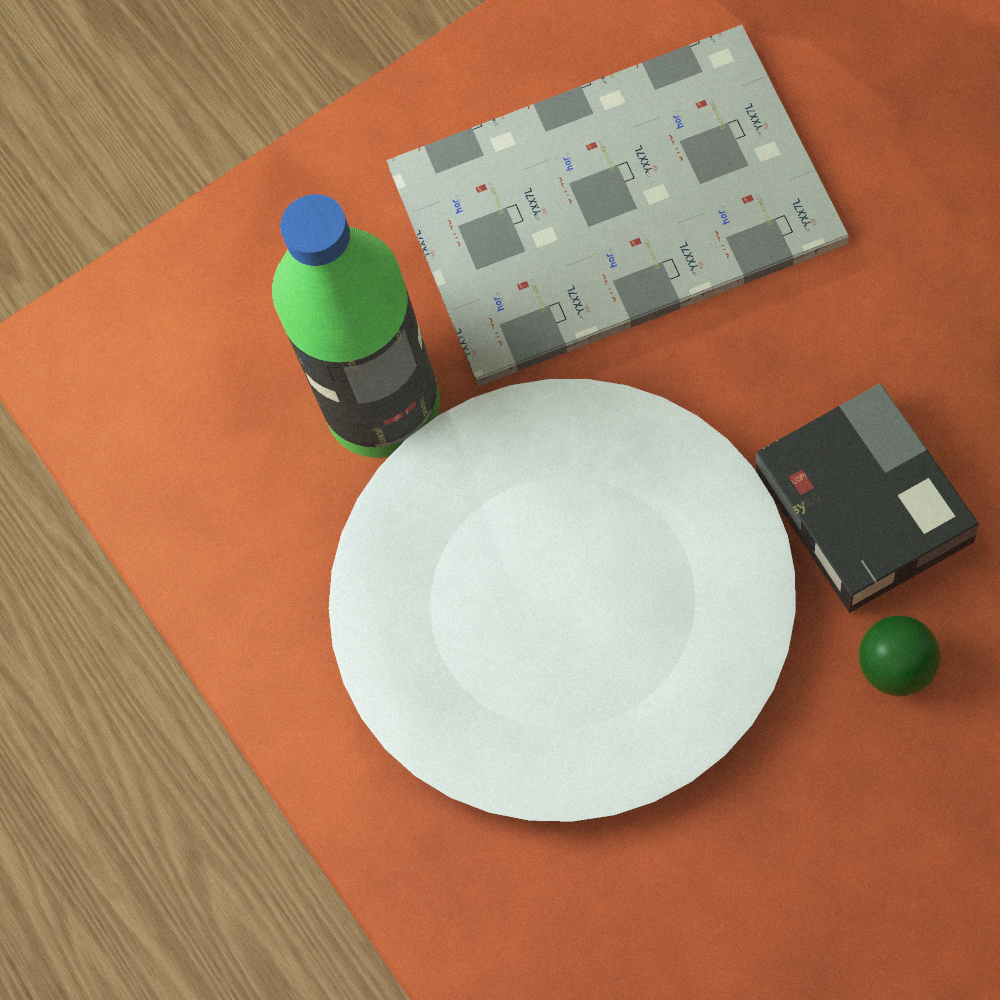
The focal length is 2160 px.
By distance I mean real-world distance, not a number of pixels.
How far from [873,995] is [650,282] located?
391 mm

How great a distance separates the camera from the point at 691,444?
1.120 meters

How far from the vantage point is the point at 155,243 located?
3.989 feet

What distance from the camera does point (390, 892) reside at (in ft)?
3.495

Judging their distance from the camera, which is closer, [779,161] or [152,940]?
[779,161]

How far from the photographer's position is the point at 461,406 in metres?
1.139

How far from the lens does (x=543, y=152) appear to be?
3.937 feet

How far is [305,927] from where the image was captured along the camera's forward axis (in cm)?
190.5

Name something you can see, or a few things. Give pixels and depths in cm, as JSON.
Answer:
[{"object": "book", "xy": [614, 204], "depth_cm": 118.3}, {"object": "plate", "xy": [562, 600], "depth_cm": 110.7}]

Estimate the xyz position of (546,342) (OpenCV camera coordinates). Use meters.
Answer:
(0.025, -0.085, 1.157)

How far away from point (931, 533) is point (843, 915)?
194mm

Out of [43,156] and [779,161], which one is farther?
[43,156]

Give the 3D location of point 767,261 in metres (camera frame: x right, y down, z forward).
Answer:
(0.144, -0.128, 1.160)

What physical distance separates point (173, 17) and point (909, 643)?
1469 mm

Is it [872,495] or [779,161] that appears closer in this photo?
[872,495]

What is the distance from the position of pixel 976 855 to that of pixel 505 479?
1.003 feet

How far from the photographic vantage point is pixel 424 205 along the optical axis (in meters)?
1.196

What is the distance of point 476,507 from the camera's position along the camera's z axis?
1.131 metres
